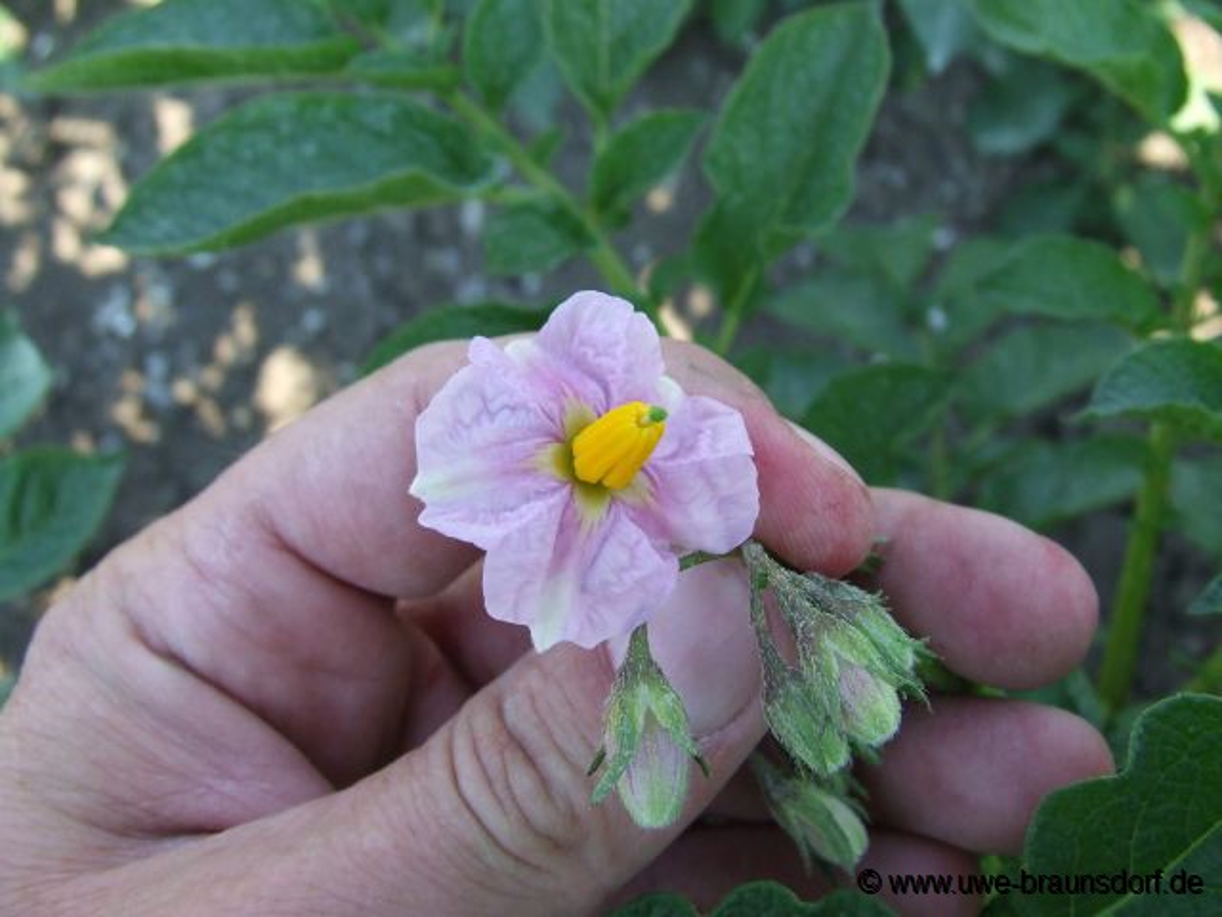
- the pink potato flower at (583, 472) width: 31 mm
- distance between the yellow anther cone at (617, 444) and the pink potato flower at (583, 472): 7 mm
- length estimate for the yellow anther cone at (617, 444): 11 mm
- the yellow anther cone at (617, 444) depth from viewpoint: 206 mm
